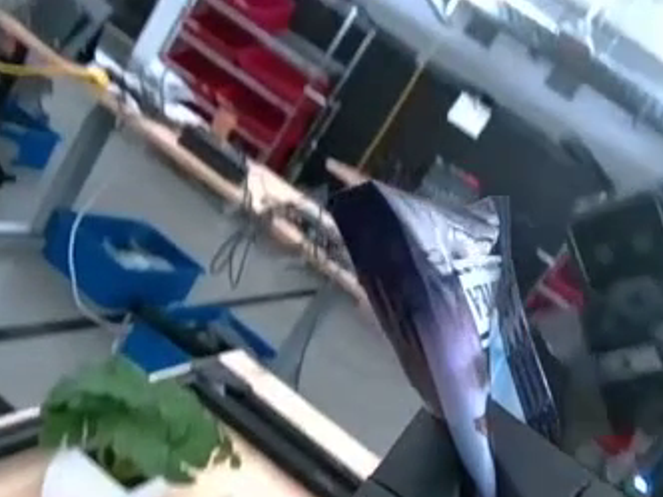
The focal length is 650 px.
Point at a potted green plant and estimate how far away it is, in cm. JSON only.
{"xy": [134, 436], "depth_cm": 43.9}
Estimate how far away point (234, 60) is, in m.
4.75
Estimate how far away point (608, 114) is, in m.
4.55
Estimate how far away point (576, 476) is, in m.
0.08
